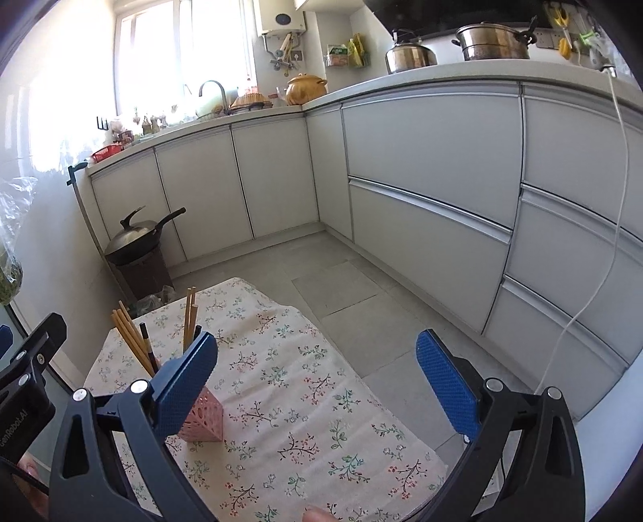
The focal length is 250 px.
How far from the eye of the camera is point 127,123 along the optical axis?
1136mm

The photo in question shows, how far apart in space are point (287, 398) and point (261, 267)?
976 millimetres

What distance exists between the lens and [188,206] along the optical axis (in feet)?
3.682

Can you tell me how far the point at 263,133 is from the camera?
3.679 ft

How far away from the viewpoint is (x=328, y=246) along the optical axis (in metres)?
1.363

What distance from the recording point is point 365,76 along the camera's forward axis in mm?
1294

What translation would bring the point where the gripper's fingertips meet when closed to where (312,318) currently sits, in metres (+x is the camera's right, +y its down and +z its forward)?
(-0.020, 0.157, 0.763)

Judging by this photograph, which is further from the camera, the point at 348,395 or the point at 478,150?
the point at 478,150

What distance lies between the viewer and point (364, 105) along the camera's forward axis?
72.0 centimetres

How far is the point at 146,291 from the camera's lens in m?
0.945

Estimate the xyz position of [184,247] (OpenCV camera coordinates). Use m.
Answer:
(-0.720, -0.100, 1.205)

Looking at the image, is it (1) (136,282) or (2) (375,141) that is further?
(1) (136,282)

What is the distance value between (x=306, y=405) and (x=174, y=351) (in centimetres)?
30.8

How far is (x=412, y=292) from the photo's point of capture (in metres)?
0.926

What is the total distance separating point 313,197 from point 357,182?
48.4 cm

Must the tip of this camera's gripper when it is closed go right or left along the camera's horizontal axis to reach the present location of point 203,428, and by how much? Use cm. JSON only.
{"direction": "left", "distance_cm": 15.5}

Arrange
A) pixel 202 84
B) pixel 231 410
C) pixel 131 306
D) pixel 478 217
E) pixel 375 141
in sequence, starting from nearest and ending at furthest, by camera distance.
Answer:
pixel 231 410, pixel 478 217, pixel 375 141, pixel 131 306, pixel 202 84

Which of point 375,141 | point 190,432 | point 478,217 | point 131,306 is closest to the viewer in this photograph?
point 190,432

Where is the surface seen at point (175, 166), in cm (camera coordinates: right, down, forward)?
(-69.8, -49.1, 100.5)

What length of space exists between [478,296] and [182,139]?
4.450ft

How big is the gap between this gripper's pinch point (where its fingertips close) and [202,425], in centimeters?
26.5

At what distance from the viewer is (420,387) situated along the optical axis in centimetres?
57.9

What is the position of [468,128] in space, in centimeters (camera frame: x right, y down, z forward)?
(34.4, -31.3, 42.2)

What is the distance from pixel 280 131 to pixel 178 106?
2.954 ft

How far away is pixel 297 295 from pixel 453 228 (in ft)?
2.190

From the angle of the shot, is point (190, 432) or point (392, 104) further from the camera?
point (392, 104)

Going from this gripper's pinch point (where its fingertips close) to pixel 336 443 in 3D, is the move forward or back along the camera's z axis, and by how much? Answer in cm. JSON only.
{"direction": "forward", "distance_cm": 14.4}
